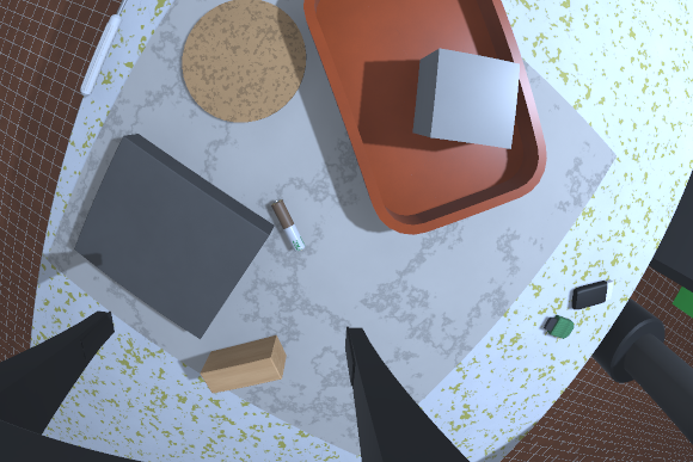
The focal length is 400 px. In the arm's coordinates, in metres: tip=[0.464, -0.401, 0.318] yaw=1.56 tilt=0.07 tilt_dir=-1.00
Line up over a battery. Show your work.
Battery: pixel (288, 225)
Where the gripper would land: (293, 189)
Gap right in the image ≈ -0.003 m
Gap up in the image ≈ -0.027 m
Image right, in the arm's axes = (cos(yaw), sin(yaw)) = (cos(1.56), sin(1.56)) = (0.011, 1.000)
Image up, in the arm's axes = (-sin(yaw), cos(yaw)) = (-1.000, 0.011)
Move = gap right * image right + gap up * image up = -0.003 * (0.011, 1.000) + (-0.027) * (-1.000, 0.011) = (0.027, -0.003) m
New position = tip + move = (0.464, -0.401) + (0.027, -0.003) = (0.491, -0.404) m
Length of the move = sqrt(0.027^2 + (-0.003)^2) = 0.027 m
Lined up already (within 0.02 m)? 0.027 >= 0.02, so no
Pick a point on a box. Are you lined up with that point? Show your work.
Box: pixel (170, 234)
Where the gripper would land: (293, 189)
Gap right in the image ≈ -0.098 m
Gap up in the image ≈ -0.035 m
Image right, in the arm's axes = (cos(yaw), sin(yaw)) = (cos(1.56), sin(1.56)) = (0.011, 1.000)
Image up, in the arm's axes = (-sin(yaw), cos(yaw)) = (-1.000, 0.011)
Move = gap right * image right + gap up * image up = -0.098 * (0.011, 1.000) + (-0.035) * (-1.000, 0.011) = (0.034, -0.098) m
New position = tip + move = (0.464, -0.401) + (0.034, -0.098) = (0.498, -0.499) m
Length of the move = sqrt(0.034^2 + (-0.098)^2) = 0.104 m
Lined up (within 0.02 m)? 0.104 >= 0.02, so no
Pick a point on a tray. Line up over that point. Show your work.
Tray: pixel (382, 71)
Where the gripper would land: (293, 189)
Gap right in the image ≈ 0.069 m
Gap up in the image ≈ 0.098 m
Image right, in the arm's axes = (cos(yaw), sin(yaw)) = (cos(1.56), sin(1.56)) = (0.011, 1.000)
Image up, in the arm's axes = (-sin(yaw), cos(yaw)) = (-1.000, 0.011)
Move = gap right * image right + gap up * image up = 0.069 * (0.011, 1.000) + 0.098 * (-1.000, 0.011) = (-0.097, 0.070) m
New position = tip + move = (0.464, -0.401) + (-0.097, 0.070) = (0.367, -0.331) m
Length of the move = sqrt((-0.097)^2 + 0.070^2) = 0.120 m
Lined up already (within 0.02 m)? 0.120 >= 0.02, so no
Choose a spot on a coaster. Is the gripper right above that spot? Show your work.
Coaster: pixel (244, 60)
Where the gripper would land: (293, 189)
Gap right in the image ≈ -0.041 m
Gap up in the image ≈ 0.105 m
Image right, in the arm's axes = (cos(yaw), sin(yaw)) = (cos(1.56), sin(1.56)) = (0.011, 1.000)
Image up, in the arm's axes = (-sin(yaw), cos(yaw)) = (-1.000, 0.011)
Move = gap right * image right + gap up * image up = -0.041 * (0.011, 1.000) + 0.105 * (-1.000, 0.011) = (-0.105, -0.040) m
New position = tip + move = (0.464, -0.401) + (-0.105, -0.040) = (0.359, -0.441) m
Length of the move = sqrt((-0.105)^2 + (-0.040)^2) = 0.112 m
Lined up (within 0.02 m)? 0.112 >= 0.02, so no
